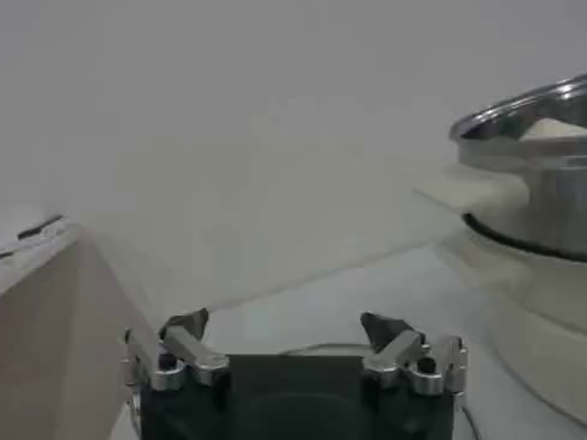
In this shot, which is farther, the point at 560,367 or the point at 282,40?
the point at 282,40

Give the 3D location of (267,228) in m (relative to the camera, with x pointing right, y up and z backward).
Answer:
(-0.043, -0.014, -0.629)

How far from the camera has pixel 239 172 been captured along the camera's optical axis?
600mm

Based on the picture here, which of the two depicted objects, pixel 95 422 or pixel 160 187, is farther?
pixel 95 422

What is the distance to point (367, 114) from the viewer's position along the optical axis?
60.1 cm

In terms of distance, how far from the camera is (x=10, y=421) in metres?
0.657

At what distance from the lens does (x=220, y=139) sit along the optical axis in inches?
22.96

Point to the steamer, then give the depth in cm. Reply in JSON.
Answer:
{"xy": [568, 167], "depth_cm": 23.1}

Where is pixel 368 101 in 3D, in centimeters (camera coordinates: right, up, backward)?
(11.1, 17.7, -59.6)

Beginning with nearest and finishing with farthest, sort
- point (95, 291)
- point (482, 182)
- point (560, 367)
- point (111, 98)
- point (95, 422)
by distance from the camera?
1. point (482, 182)
2. point (560, 367)
3. point (111, 98)
4. point (95, 291)
5. point (95, 422)

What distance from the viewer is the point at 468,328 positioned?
442 mm

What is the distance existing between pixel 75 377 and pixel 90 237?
0.844 ft

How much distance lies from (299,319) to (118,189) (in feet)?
1.092

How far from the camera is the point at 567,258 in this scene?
0.249 metres

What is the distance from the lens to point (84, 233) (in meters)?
0.594

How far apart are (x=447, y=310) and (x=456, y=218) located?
0.227 m

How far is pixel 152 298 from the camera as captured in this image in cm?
63.8

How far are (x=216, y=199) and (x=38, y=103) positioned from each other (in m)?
0.289
